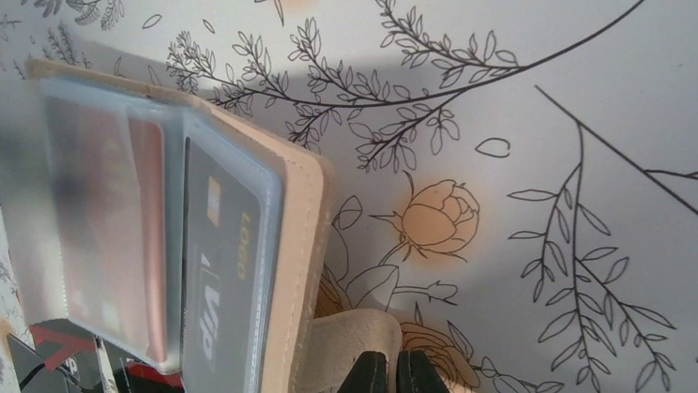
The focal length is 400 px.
Query: Calculate the gripper-frame translation, excluding approach, that aligns the gripper with the card holder near (x=300, y=234). Use inches. Format: JSON Positive means left and down.
Result: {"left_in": 0.7, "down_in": -1.5}
